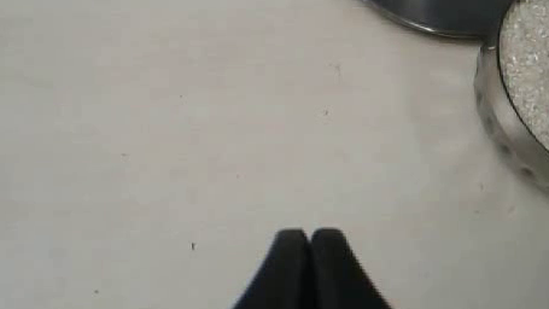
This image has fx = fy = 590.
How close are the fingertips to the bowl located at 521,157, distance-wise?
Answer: around 238 mm
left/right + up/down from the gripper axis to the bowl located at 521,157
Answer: right by 118 mm / down by 63 mm
